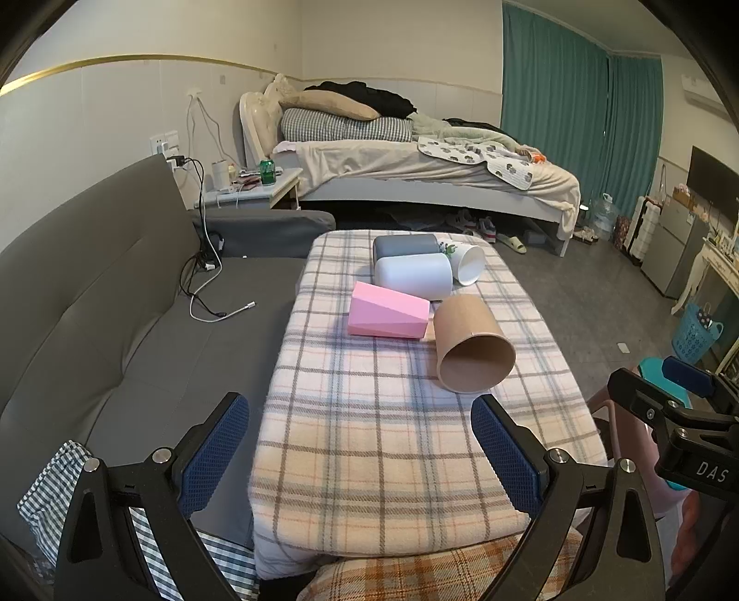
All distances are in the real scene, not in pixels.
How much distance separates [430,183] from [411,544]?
5.321 feet

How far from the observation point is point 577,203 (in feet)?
4.423

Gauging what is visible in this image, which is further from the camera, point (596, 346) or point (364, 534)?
point (596, 346)

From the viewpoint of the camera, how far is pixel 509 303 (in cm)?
42.4

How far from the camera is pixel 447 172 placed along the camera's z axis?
1.400 metres

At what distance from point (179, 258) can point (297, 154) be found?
3.201ft

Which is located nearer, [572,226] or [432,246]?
[432,246]

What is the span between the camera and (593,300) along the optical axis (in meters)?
1.261

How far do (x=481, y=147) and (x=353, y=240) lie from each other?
4.741 ft

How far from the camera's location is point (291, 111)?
1471 millimetres

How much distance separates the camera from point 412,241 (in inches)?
17.41

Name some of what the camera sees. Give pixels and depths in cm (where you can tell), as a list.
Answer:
- grey cup (404, 245): 43.6 cm
- brown paper cup (471, 345)
- bed (416, 171): 143.0 cm
- white cup (411, 275): 38.1 cm
- grey sofa (106, 296)
- pink faceted cup (388, 312): 33.6 cm

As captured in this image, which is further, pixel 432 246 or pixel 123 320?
pixel 123 320

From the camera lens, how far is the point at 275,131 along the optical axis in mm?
1449

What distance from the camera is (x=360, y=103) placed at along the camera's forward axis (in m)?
1.405

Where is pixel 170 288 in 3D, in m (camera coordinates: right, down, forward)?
(-0.592, -0.087, 0.750)

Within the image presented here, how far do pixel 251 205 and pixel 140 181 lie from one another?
0.513 m

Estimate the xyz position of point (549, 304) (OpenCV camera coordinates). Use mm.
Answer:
(981, -59, 1224)
